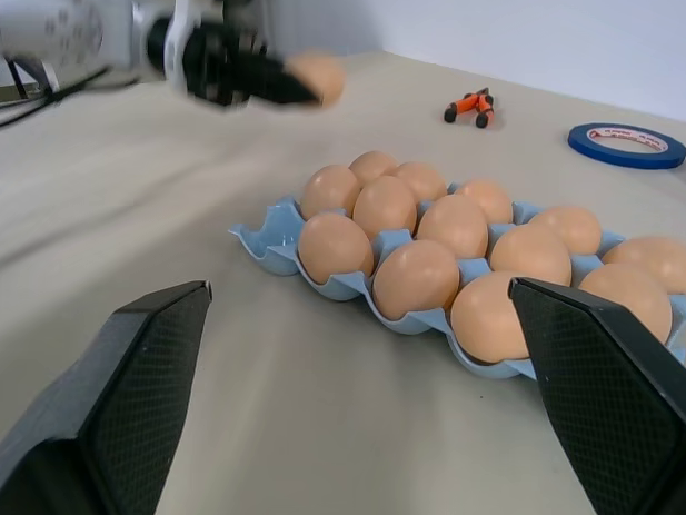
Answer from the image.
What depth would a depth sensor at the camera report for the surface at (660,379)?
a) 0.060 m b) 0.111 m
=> a)
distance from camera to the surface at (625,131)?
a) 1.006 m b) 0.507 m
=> b)
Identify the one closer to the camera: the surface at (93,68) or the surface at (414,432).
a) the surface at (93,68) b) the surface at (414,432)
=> b)
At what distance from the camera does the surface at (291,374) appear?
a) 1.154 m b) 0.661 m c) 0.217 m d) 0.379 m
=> c)
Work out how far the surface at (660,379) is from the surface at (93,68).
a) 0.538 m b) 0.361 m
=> b)
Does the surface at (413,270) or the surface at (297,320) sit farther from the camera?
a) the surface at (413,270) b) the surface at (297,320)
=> b)
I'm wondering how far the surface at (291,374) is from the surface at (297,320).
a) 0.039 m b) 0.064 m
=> a)
